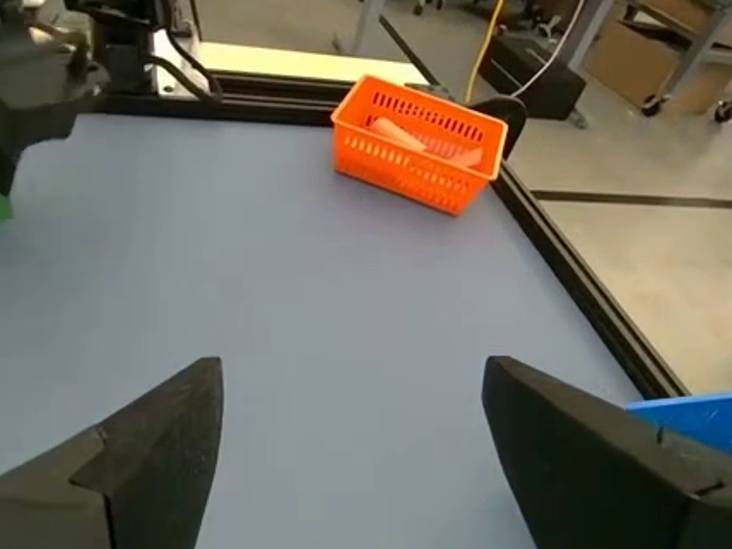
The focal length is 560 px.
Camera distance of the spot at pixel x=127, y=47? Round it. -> 47 cm
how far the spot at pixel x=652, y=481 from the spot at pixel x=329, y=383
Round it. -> 29 cm
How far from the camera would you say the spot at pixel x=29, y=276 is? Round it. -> 34 cm
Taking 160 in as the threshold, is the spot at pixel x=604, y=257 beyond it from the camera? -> no
